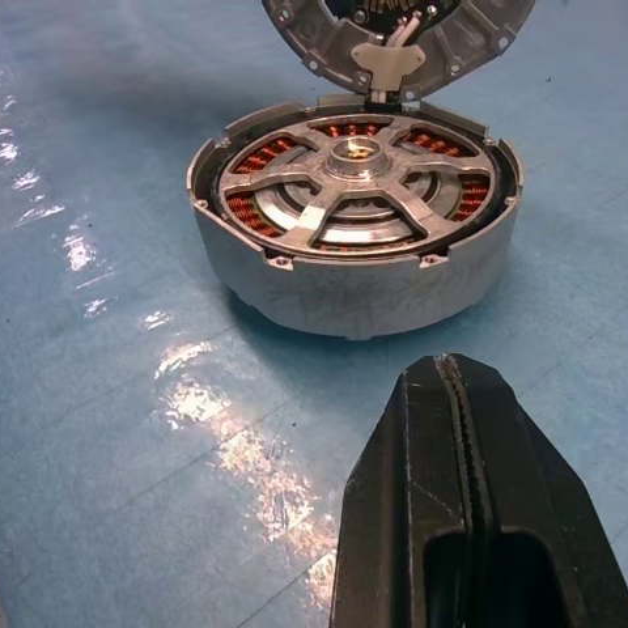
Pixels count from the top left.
**Can you estimate how wide the round silver-grey motor housing actually is? Report lengths in m. Format: JSON**
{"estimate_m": 0.090}

**How much distance separates the camera from the round silver-grey motor housing? Report lengths in m. Format: JSON**
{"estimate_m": 0.144}

**What's the depth to the lid? Report lengths in m. Format: JSON**
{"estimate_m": 0.176}

